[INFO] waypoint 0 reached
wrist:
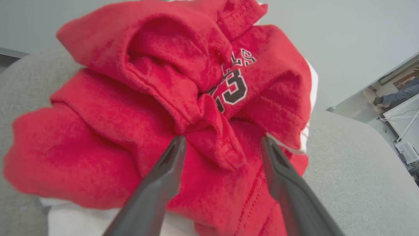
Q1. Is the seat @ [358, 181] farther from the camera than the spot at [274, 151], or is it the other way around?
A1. The seat @ [358, 181]

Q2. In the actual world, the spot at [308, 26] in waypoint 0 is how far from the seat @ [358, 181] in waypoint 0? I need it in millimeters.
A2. 450 millimetres

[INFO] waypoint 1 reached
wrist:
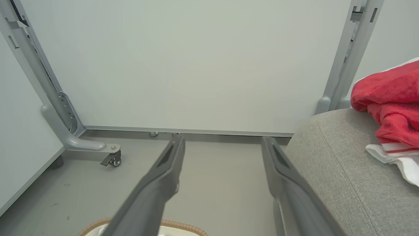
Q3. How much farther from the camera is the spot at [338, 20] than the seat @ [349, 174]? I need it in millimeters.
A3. 254 millimetres

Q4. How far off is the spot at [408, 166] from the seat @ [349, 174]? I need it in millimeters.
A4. 65 millimetres

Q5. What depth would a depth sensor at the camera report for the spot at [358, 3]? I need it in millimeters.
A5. 487 millimetres

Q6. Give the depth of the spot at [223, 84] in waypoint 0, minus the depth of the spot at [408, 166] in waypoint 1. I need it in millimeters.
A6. -89 millimetres

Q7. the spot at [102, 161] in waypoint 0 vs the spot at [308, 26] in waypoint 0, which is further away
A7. The spot at [308, 26] in waypoint 0

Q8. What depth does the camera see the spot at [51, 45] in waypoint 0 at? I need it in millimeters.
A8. 441 millimetres

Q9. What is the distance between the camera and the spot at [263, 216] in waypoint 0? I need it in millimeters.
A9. 116 millimetres

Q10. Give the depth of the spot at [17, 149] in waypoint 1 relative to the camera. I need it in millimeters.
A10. 557 millimetres

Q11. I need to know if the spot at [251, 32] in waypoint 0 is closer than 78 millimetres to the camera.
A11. No

